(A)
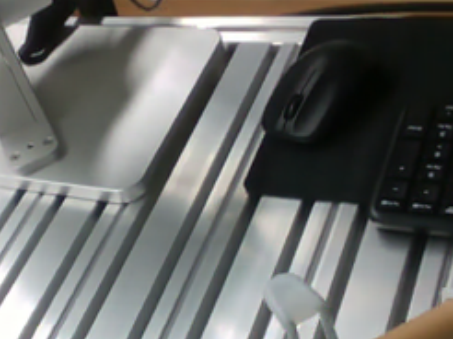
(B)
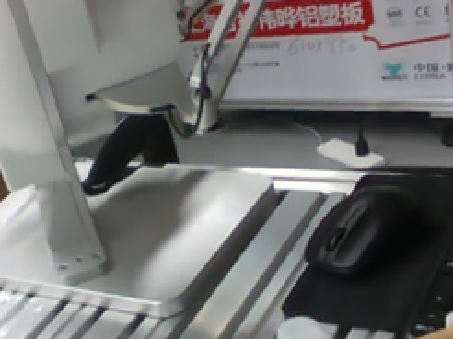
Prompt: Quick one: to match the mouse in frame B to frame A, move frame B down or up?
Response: up

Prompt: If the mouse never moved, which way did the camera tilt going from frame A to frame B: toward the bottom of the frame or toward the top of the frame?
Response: toward the top of the frame

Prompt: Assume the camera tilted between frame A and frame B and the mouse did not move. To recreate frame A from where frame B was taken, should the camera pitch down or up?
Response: down

